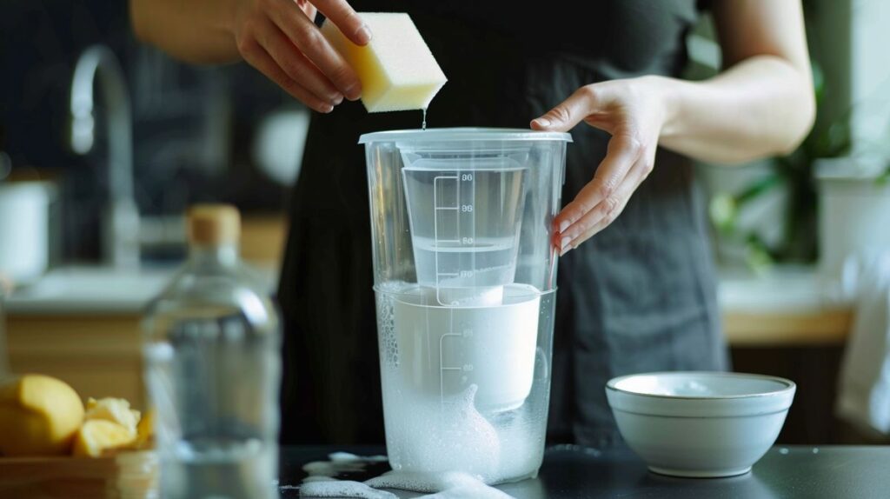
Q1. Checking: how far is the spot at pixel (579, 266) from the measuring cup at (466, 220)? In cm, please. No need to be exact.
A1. Just about 33 centimeters.

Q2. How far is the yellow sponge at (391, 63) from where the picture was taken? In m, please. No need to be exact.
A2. Estimated at 1.30 meters.

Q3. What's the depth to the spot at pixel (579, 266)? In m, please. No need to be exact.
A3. Around 1.59 meters.

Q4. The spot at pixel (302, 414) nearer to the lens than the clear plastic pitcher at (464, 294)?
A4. No

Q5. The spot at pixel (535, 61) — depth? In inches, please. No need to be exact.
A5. 62 inches from the camera.

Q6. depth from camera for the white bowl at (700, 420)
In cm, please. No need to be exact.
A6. Its depth is about 126 centimeters.

